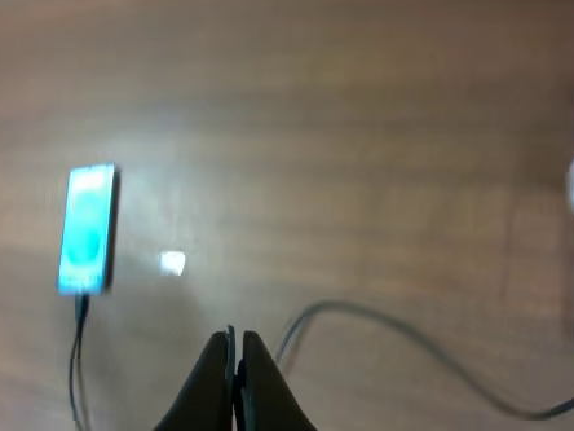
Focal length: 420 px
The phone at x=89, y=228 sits 488 mm from the camera.
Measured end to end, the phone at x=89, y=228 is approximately 152 mm.
